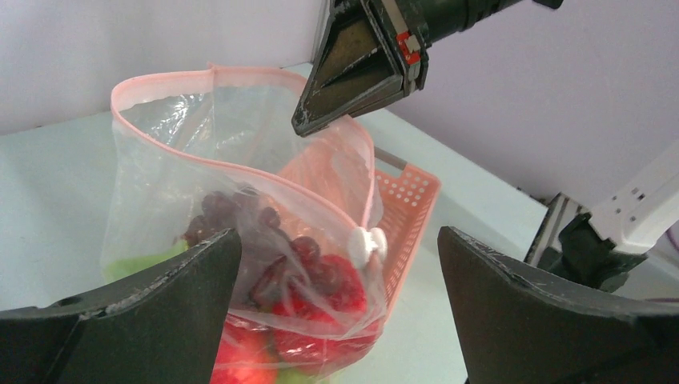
Q: What's the z-distance of the surface at (610, 212) from the camera? [cm] Just the number.
A: 42.8
Q: I'd like the distance from the camera to the surface at (403, 359). [cm] Just the number.
A: 41.0
Q: The surface at (603, 150) is how far from the camera? [cm] Just the number.
A: 68.2
Q: Checking: how far is the surface at (316, 103) from my camera right now? [cm] Just the number.
A: 23.3
Q: What's the camera depth reading for the surface at (511, 214)? [cm] Just the number.
A: 67.1
Q: The surface at (511, 364) or the surface at (473, 259), which one's closer?
A: surface at (511, 364)
Q: What is the distance between the surface at (610, 212) and the surface at (473, 259), measured point to point? [cm] Just the number.
A: 43.4
